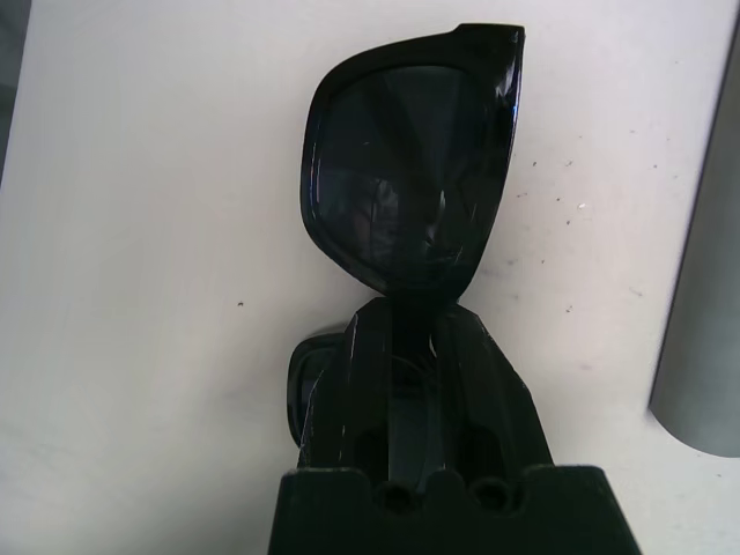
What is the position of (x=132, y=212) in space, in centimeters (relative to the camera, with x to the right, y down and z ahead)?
(-6.5, -1.7, 12.8)

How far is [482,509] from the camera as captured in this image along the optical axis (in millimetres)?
59

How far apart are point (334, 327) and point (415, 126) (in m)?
0.068

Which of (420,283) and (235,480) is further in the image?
(235,480)

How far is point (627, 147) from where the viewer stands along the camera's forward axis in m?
0.134

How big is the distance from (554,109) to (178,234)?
11.2 centimetres

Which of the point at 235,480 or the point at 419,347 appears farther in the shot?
the point at 235,480

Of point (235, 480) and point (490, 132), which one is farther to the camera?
point (235, 480)

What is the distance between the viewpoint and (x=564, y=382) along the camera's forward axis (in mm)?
162

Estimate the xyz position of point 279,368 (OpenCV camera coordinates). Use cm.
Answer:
(-2.8, 3.1, 15.0)

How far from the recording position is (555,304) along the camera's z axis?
0.151 metres

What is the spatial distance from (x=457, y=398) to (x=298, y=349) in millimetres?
66

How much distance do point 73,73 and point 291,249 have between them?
0.070 m

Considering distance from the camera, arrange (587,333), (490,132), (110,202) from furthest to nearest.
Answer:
(587,333), (110,202), (490,132)

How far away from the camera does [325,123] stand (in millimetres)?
112

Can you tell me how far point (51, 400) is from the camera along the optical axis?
0.146 meters

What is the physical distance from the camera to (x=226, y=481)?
6.46 inches

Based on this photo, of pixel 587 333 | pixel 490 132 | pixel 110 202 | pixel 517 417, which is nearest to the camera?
pixel 517 417

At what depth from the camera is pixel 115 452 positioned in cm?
15.5

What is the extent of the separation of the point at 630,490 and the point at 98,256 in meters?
0.212

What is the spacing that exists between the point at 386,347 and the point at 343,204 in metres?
0.037

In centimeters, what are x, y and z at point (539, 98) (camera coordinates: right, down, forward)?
(4.8, -4.9, 12.7)

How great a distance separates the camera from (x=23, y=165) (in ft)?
0.391
